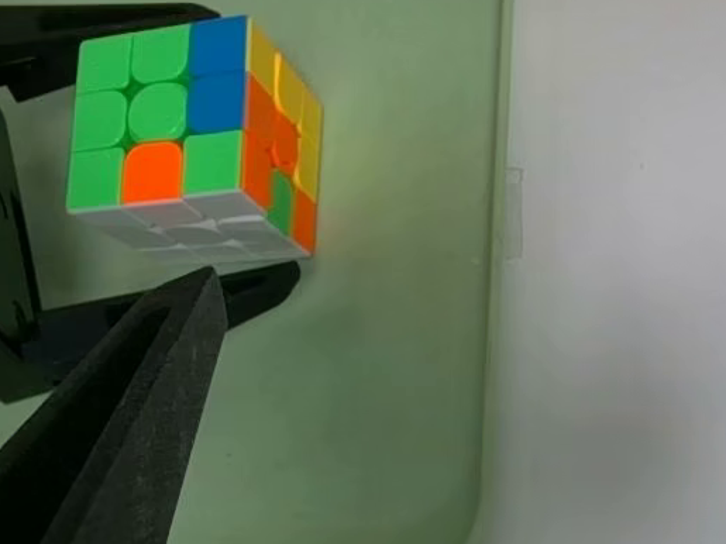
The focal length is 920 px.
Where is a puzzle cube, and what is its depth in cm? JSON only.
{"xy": [196, 106], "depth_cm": 26.1}
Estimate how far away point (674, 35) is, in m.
0.301
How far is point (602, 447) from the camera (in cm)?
27.3
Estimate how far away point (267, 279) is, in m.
0.299
